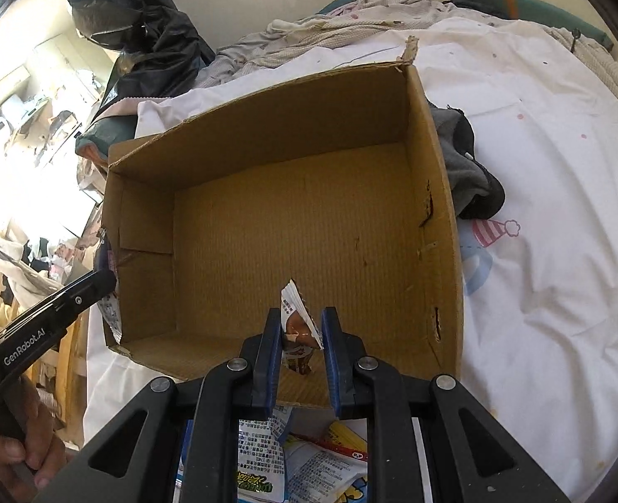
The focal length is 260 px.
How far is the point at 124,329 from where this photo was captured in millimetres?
195

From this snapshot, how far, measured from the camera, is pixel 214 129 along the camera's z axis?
0.166 meters

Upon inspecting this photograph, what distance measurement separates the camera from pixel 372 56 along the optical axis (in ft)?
1.499

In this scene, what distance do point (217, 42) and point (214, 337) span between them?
4.990ft

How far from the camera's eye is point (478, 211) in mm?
199

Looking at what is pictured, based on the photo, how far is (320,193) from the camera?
0.729 ft

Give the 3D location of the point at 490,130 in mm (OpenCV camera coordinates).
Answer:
(229, -150, 233)

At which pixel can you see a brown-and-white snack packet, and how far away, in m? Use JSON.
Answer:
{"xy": [296, 326], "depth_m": 0.109}

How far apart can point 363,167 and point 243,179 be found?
0.396 feet

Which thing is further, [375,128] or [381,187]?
[381,187]

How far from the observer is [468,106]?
0.873ft

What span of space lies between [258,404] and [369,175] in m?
0.194

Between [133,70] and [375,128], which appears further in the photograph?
[133,70]

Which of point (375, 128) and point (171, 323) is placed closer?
point (375, 128)

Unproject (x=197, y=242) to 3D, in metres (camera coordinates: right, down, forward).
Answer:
(-0.124, -0.010, 0.264)

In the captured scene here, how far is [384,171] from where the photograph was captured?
0.206 m

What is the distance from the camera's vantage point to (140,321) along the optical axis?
0.217 meters

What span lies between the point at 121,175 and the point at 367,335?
0.284 m
